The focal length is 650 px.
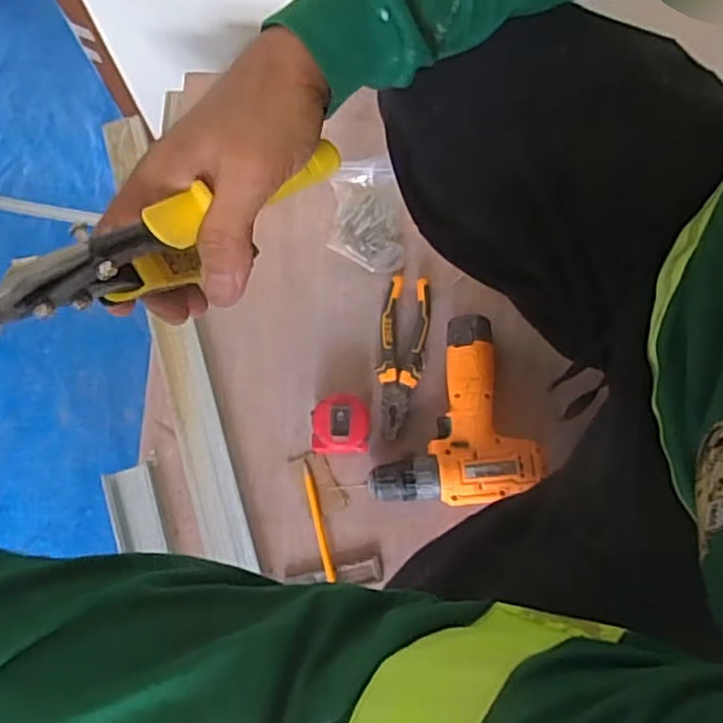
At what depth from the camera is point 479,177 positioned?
1.429 ft

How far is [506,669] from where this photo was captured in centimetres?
22.2

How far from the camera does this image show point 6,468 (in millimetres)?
1430

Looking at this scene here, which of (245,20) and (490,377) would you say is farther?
(245,20)

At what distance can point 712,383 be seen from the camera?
1.050 ft

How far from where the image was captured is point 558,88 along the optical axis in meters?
0.410

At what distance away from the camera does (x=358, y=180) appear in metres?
0.788

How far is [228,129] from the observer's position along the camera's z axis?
30.0 cm

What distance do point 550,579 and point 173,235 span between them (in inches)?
9.81

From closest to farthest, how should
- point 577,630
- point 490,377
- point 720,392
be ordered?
point 577,630, point 720,392, point 490,377

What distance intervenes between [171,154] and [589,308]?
286mm

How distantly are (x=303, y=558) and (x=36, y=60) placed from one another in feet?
5.442

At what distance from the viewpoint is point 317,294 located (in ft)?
2.569

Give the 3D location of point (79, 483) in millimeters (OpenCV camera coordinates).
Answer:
(-621, 266, 1453)

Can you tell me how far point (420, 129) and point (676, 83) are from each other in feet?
0.542

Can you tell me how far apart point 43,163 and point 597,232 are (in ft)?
5.266

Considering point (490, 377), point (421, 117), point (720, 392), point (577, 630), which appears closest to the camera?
point (577, 630)

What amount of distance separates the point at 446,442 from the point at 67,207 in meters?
1.334

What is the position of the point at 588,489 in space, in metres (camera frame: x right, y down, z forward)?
(0.126, 0.070, 0.359)

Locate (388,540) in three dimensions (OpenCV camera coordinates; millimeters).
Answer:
(30, 191, 699)

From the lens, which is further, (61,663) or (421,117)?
(421,117)

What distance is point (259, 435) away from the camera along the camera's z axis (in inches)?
29.33

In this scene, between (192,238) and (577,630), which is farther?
(192,238)
